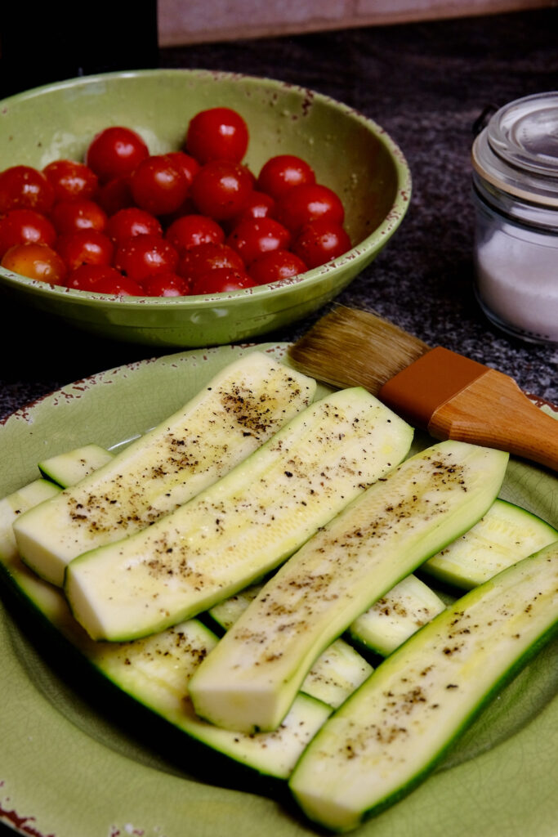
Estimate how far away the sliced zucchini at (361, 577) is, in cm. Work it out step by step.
Edge pixels: (475, 445), (207, 721)
Actual size ≈ 14.1 cm
Size in the image = √((475 − 207)² + (721 − 445)²) = 385 px
Focal length ≈ 1610 px
Distance from the camera = focal length × actual size ÷ size in the image = 1610 × 14.1 ÷ 385 = 59.0 cm
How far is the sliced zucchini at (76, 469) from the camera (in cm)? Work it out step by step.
Edge pixels: (44, 478), (112, 454)
Actual size ≈ 2.8 cm
Size in the image = √((112 − 44)² + (478 − 454)²) = 72 px
Distance from the camera = focal length × actual size ÷ size in the image = 1610 × 2.8 ÷ 72 = 62.6 cm
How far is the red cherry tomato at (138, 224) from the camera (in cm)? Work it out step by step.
Edge pixels: (107, 231), (159, 222)
Actual size ≈ 2.4 cm
Size in the image = √((159 − 107)² + (231 − 222)²) = 53 px
Distance from the camera = focal length × actual size ÷ size in the image = 1610 × 2.4 ÷ 53 = 72.9 cm
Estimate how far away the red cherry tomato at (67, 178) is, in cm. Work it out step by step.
Edge pixels: (45, 177), (97, 177)
Actual size ≈ 2.4 cm
Size in the image = 97 − 45 = 52 px
Distance from the camera = focal length × actual size ÷ size in the image = 1610 × 2.4 ÷ 52 = 74.3 cm
